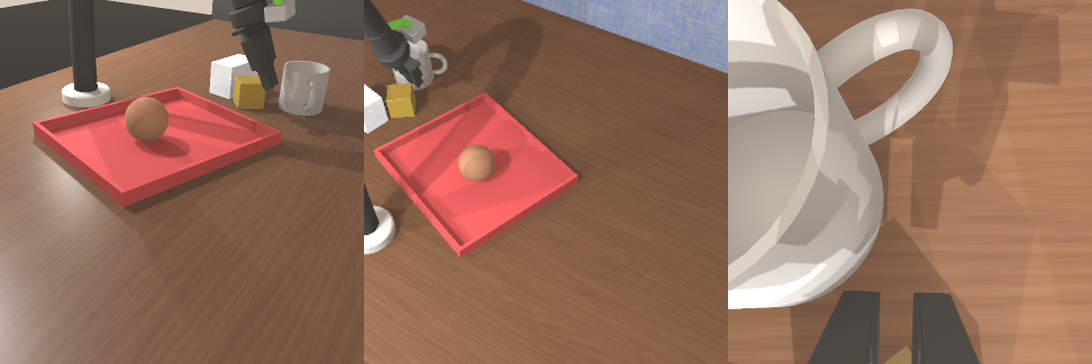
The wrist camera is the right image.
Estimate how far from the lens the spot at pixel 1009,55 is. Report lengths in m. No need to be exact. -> About 0.18 metres
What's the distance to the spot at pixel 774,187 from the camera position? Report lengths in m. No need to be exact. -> About 0.17 metres
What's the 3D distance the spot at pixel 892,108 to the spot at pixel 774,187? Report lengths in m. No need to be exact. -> About 0.06 metres
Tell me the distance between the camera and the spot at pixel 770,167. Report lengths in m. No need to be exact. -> About 0.17 metres
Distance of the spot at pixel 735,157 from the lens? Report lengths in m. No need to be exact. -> About 0.17 metres
